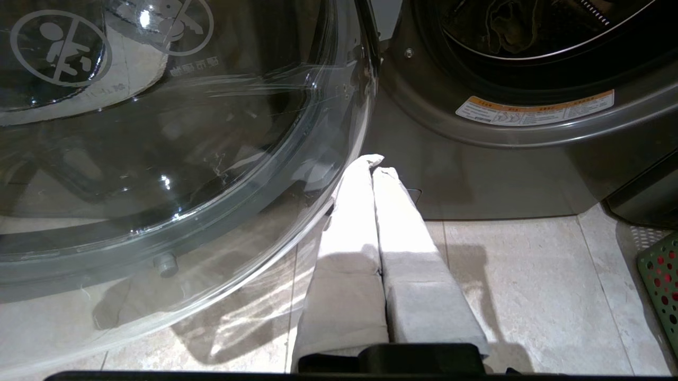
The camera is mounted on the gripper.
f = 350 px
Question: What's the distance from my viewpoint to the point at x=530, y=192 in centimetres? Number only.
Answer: 71.0

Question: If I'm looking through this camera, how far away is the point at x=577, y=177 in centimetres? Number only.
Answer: 66.7

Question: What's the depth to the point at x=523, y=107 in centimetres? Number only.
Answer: 53.2

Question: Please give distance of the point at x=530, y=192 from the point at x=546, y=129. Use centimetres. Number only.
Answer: 19.2

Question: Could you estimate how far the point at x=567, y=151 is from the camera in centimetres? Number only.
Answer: 58.2

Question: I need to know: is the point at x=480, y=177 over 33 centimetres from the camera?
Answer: yes

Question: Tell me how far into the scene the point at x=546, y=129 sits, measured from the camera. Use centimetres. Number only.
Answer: 55.8

